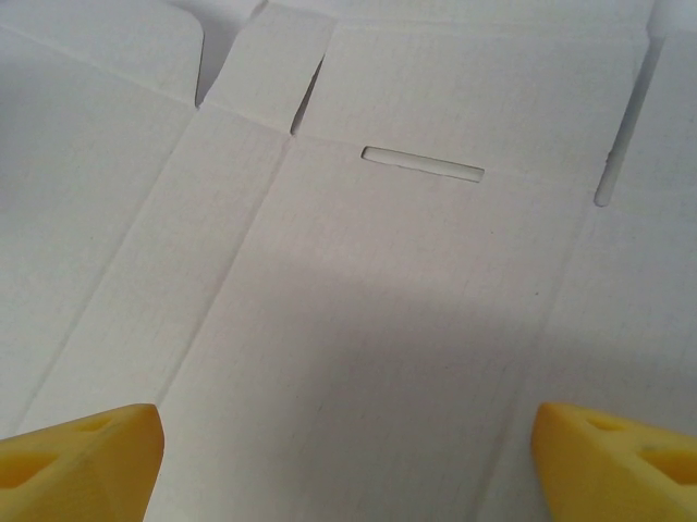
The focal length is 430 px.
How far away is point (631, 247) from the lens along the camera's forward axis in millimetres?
99

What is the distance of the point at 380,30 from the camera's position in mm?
154

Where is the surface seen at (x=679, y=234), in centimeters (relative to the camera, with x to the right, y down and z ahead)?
(7.5, -0.6, 9.6)

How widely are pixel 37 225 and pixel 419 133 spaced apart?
0.603 ft

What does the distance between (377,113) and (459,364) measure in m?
0.086

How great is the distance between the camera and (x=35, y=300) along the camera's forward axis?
0.181 m

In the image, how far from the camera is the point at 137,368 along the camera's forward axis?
0.482ft

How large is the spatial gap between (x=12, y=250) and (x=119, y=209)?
0.068 meters

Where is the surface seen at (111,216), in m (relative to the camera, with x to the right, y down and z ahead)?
(-0.102, -0.019, 0.180)

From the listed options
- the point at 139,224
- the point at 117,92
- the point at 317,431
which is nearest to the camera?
the point at 317,431

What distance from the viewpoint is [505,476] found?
0.310 ft

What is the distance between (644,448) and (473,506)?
40mm

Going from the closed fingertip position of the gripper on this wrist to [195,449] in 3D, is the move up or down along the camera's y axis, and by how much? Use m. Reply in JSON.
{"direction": "down", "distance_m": 0.022}

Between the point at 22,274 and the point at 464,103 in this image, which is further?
the point at 22,274

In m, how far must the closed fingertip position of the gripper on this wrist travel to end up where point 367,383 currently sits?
0.021

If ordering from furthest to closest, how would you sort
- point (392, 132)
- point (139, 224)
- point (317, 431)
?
point (139, 224) → point (392, 132) → point (317, 431)

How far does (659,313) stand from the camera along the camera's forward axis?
93mm

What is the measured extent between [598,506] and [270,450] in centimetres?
8.0

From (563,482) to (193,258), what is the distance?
0.425 ft

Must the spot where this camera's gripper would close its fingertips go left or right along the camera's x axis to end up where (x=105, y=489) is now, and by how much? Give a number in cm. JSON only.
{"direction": "left", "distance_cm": 4.3}

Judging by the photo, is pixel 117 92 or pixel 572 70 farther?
pixel 117 92

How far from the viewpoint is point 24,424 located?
0.522 ft

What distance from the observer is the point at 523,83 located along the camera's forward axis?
125mm

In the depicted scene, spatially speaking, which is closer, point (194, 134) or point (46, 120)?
point (194, 134)

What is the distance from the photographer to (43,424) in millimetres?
155

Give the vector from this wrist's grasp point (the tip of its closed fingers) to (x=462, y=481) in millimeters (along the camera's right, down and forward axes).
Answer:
(25, 15, 4)

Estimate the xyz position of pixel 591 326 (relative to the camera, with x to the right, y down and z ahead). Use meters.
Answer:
(0.056, 0.015, 0.097)
